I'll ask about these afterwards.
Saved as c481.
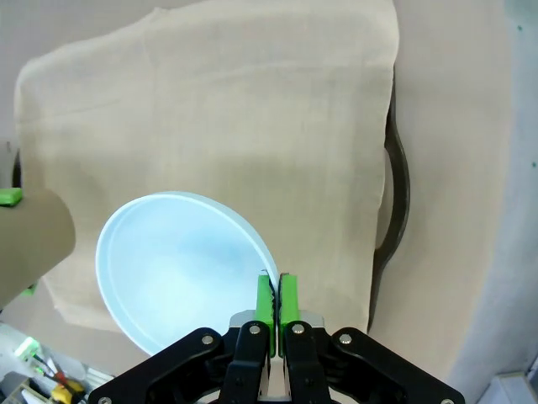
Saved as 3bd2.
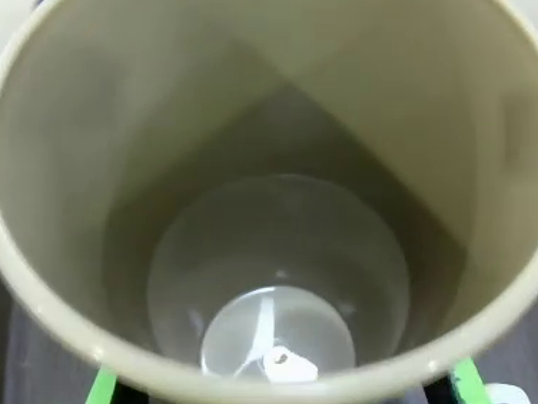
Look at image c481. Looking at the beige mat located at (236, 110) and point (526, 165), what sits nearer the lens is the beige mat located at (236, 110).
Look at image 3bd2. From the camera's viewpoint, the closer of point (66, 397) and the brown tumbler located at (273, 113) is the brown tumbler located at (273, 113).
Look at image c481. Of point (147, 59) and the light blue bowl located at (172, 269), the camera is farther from point (147, 59).
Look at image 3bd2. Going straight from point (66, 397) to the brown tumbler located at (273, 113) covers 15 cm.
